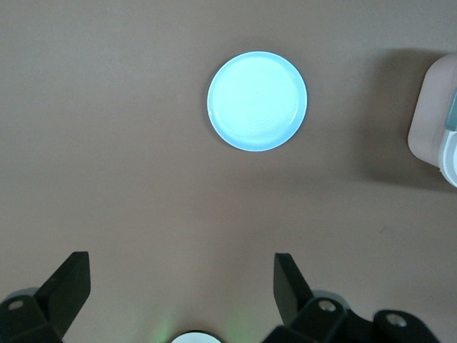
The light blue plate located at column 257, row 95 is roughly 7.2 in across.
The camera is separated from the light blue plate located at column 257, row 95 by 23.3 in.
